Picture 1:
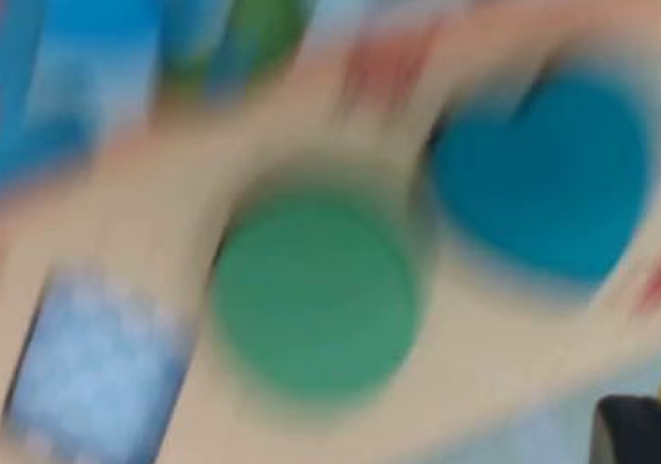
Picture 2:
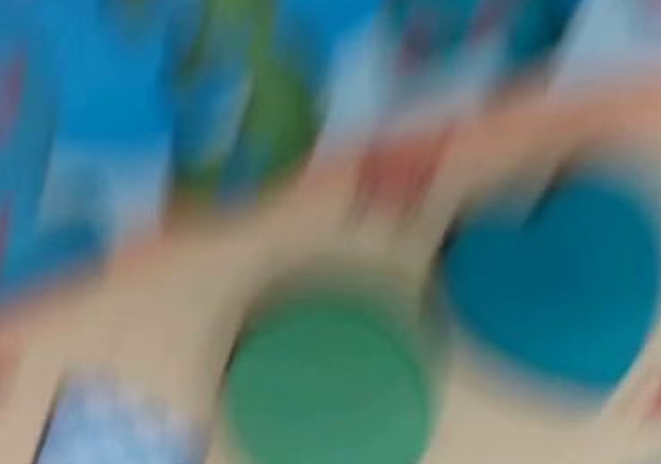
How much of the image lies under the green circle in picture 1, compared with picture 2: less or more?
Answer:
more
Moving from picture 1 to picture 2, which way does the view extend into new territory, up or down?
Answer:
up
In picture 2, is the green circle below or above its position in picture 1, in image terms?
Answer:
below
